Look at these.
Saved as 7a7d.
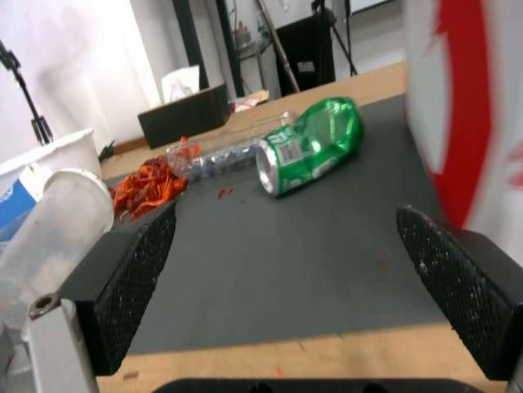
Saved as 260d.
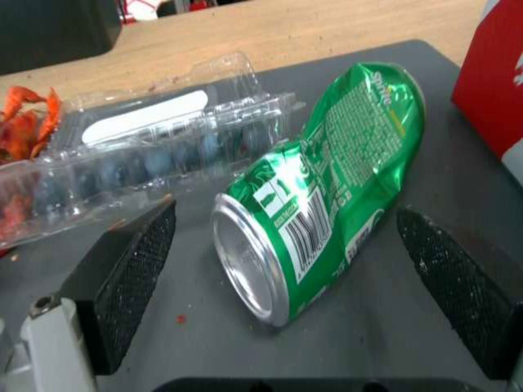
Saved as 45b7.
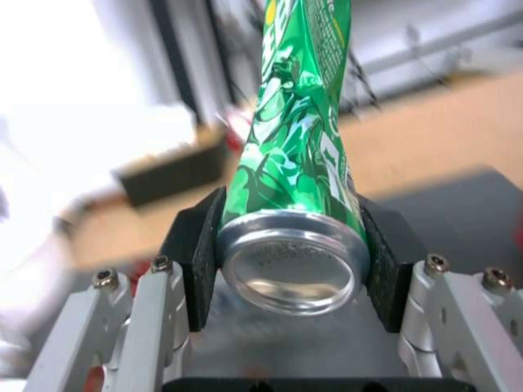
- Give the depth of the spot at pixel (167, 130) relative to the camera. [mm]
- ~548 mm
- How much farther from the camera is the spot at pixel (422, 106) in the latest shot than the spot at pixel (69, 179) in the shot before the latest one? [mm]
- 296 mm
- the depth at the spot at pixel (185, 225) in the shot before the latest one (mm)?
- ~193 mm
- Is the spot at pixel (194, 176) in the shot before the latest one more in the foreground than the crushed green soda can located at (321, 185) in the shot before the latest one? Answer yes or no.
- no
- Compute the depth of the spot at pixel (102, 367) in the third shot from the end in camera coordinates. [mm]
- ~74 mm
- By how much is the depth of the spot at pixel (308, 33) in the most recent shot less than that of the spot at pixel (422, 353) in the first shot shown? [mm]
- 30 mm
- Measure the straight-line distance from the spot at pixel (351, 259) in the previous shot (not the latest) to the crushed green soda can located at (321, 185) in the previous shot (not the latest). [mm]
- ~39 mm
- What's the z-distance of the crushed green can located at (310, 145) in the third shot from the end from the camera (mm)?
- ~339 mm
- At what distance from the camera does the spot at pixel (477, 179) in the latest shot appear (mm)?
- ~333 mm
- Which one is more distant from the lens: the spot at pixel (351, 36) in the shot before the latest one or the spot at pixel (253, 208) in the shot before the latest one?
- the spot at pixel (351, 36) in the shot before the latest one
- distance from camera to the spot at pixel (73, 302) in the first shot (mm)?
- ~68 mm
